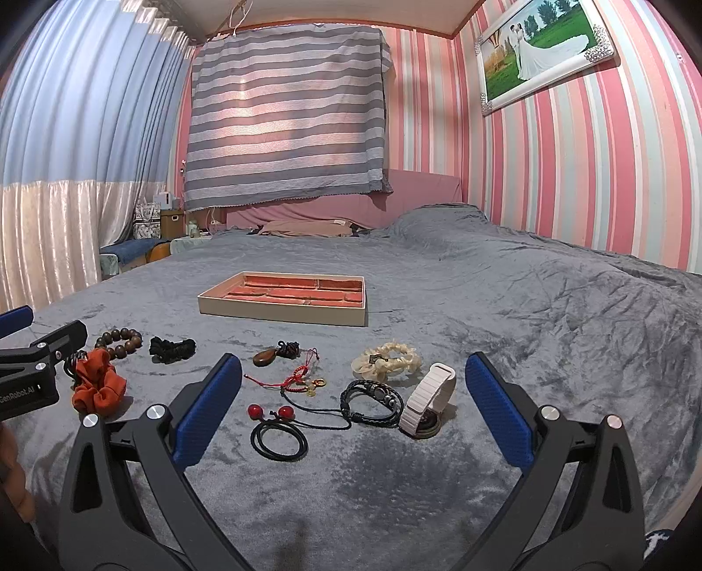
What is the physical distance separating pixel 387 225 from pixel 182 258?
1.559 metres

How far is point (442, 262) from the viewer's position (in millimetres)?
990

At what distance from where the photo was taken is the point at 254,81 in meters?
1.769

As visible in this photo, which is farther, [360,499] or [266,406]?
[266,406]

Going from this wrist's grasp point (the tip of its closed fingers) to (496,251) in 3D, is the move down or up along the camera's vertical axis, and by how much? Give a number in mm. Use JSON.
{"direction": "up", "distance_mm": 123}

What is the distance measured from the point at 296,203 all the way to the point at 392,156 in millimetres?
910

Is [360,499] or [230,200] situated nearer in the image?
[360,499]

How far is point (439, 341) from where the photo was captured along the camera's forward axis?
0.416 meters

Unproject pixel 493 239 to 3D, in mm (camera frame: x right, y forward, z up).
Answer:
(510, 869, 143)

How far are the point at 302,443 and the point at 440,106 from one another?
8.736 feet

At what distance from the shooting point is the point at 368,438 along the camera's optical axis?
0.227 m

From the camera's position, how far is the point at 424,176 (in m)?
2.125

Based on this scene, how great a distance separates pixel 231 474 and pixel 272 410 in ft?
0.307

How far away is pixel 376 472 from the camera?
0.186 m

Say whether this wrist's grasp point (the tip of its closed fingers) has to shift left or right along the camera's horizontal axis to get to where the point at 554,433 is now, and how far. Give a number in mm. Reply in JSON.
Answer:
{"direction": "right", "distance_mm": 58}

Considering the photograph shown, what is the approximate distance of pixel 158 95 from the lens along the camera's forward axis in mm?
1507

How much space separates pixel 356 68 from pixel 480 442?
8.160 feet

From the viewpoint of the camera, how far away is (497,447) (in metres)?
0.200

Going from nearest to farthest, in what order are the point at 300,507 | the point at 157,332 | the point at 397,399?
the point at 300,507
the point at 397,399
the point at 157,332

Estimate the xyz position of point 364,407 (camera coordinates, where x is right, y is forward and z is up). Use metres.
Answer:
(0.016, 0.276, -0.141)

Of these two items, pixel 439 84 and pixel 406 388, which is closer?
pixel 406 388

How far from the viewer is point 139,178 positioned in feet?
5.526

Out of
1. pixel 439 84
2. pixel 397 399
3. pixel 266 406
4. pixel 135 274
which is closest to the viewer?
pixel 266 406

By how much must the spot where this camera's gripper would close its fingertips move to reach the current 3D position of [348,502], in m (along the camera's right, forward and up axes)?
(-0.002, 0.024, -0.130)

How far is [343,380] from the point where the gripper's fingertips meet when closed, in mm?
210

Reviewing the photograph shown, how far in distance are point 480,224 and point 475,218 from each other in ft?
0.338

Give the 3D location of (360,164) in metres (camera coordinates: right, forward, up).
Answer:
(0.083, 2.019, 0.911)
